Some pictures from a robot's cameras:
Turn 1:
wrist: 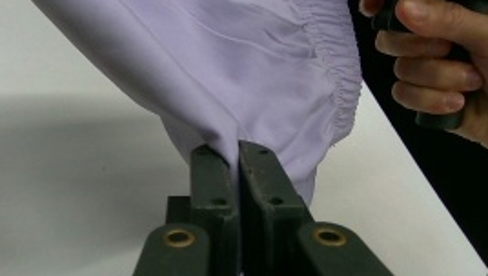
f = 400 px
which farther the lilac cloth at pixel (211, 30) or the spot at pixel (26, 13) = spot at pixel (26, 13)
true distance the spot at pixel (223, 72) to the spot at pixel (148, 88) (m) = 0.07
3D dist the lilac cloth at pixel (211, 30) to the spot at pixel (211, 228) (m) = 0.13
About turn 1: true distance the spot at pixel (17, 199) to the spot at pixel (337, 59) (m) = 0.21
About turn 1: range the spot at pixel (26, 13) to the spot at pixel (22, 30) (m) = 0.02
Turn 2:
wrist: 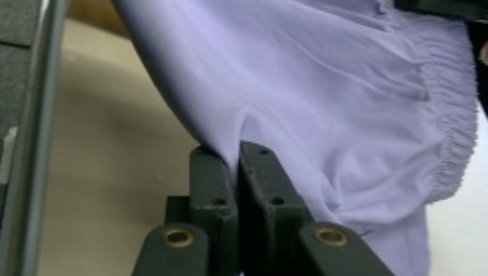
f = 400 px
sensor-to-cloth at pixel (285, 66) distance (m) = 0.20
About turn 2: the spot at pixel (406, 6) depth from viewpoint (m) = 0.22
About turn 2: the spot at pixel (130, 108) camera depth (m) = 0.27
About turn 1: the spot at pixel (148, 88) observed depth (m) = 0.12
